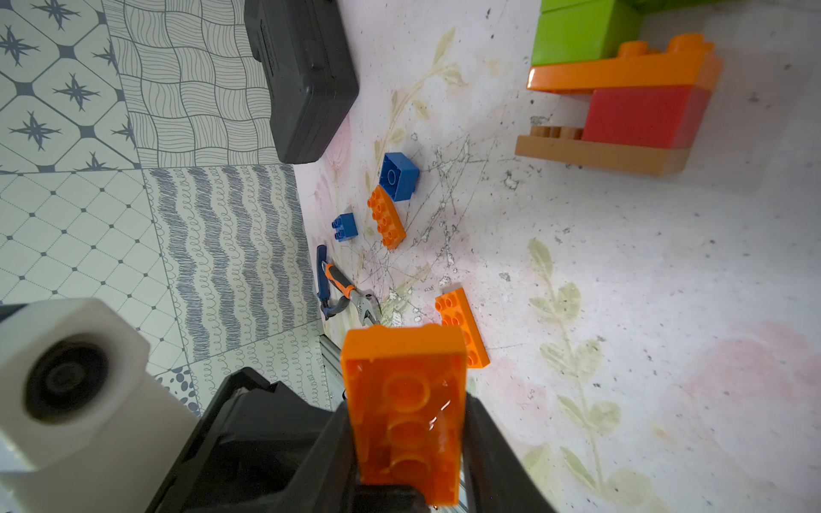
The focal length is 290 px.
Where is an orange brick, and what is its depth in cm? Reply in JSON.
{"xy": [403, 366], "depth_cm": 7.4}
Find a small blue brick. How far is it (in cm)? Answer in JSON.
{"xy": [400, 173], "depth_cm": 25.7}
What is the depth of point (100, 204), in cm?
48.0
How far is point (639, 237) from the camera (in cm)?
14.2
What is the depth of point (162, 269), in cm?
52.9
